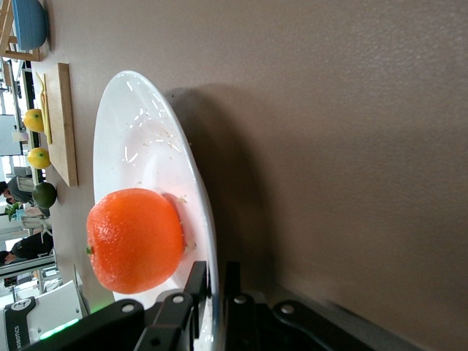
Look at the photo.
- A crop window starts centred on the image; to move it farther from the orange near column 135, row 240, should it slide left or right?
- right
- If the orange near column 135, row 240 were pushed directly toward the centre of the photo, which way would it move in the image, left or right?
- right
